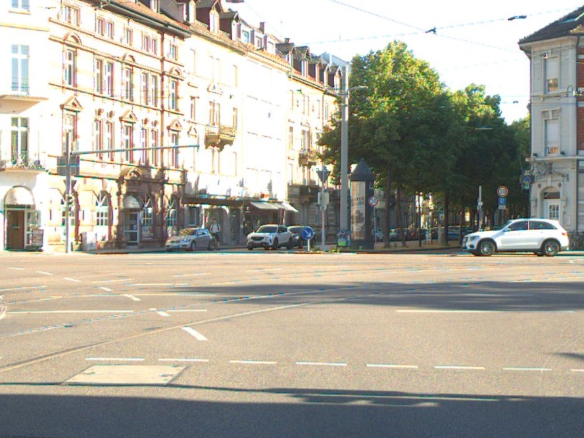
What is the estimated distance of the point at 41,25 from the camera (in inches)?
2340

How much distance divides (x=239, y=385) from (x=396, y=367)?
1.92 meters

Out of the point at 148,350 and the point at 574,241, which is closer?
the point at 148,350

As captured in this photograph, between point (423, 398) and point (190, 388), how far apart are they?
6.43ft

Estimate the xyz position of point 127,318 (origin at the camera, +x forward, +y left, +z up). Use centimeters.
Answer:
(1530, 234, -135)

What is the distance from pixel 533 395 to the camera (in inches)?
354

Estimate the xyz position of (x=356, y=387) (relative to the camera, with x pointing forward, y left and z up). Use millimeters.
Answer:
(9328, -570, -1410)

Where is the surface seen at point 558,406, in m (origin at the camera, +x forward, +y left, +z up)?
(8.60, -2.19, -1.46)

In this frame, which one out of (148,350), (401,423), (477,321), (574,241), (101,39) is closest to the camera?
(401,423)

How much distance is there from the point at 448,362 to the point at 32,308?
8363mm

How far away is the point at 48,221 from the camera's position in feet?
196

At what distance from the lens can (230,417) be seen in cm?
792

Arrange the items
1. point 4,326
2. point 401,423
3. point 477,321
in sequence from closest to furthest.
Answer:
1. point 401,423
2. point 4,326
3. point 477,321

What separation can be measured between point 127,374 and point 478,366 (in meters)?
3.51

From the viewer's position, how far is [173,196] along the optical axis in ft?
249

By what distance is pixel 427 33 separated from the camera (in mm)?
23630

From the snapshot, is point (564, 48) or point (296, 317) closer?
point (296, 317)

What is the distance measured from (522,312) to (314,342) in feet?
17.4

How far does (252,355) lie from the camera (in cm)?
1119

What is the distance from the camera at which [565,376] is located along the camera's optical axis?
1002 cm

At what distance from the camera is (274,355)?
442 inches

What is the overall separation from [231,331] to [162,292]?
6851 mm

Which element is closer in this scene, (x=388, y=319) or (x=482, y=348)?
(x=482, y=348)
